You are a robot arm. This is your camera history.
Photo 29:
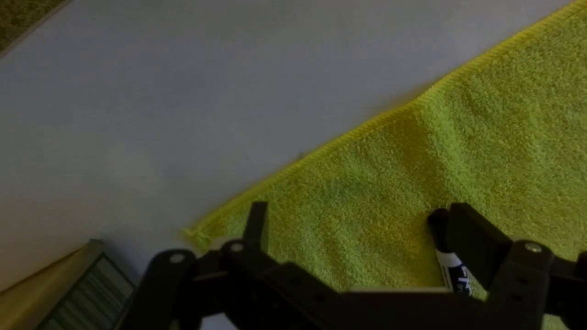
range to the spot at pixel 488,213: 9.1 inches.
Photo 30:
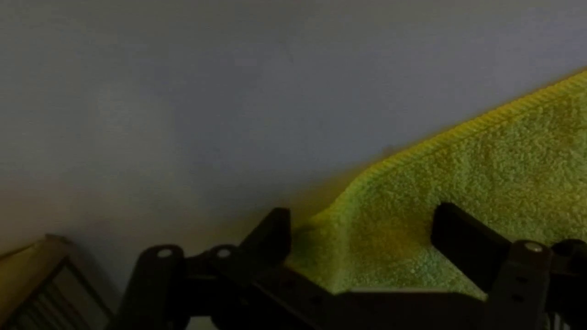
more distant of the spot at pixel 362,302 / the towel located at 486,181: The towel located at 486,181.
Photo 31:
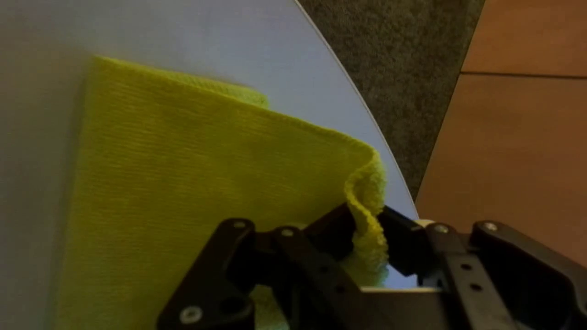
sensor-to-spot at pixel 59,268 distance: 5.9 inches.
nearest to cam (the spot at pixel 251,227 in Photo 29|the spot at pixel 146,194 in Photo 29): The spot at pixel 251,227 in Photo 29.
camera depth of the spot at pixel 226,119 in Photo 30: 5.3 inches.
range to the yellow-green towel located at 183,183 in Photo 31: 6.1 inches.
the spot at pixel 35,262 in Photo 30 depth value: 5.3 inches.
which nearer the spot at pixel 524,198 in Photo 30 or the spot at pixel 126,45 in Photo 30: The spot at pixel 126,45 in Photo 30.
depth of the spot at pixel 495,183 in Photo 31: 48.9 inches.
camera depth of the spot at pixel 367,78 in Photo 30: 5.3 inches.
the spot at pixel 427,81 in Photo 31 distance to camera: 54.4 inches.
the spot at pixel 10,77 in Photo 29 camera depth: 7.7 inches.
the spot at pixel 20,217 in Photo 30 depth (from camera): 5.6 inches.
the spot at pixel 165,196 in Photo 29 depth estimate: 8.9 inches.
